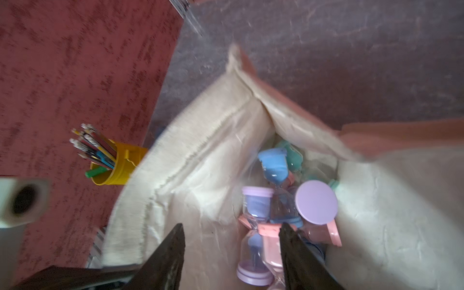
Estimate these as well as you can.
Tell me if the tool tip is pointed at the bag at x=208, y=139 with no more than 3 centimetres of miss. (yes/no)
no
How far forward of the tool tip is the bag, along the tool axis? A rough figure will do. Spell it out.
four centimetres
